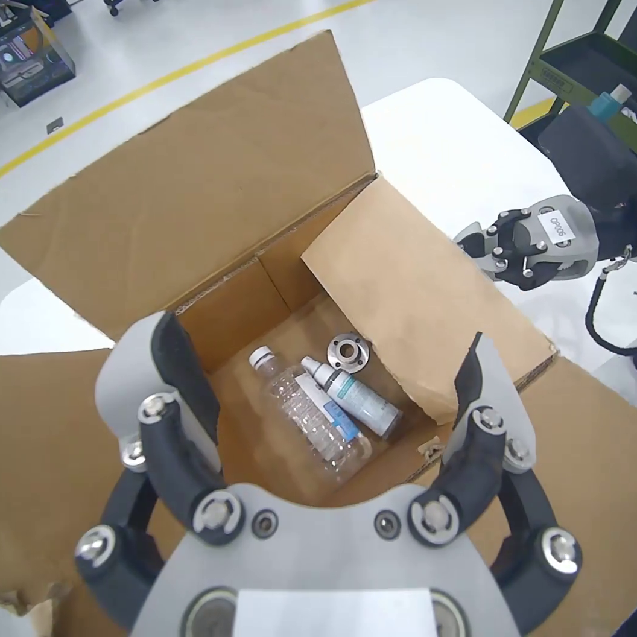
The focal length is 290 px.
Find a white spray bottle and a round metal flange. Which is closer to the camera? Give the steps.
White spray bottle: at (354, 404), depth ≈ 32.8 cm
Round metal flange: at (348, 352), depth ≈ 36.7 cm
Depths: 32.8 < 36.7
Closer: white spray bottle
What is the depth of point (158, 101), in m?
1.600
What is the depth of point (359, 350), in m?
0.358
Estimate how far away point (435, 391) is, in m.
0.256
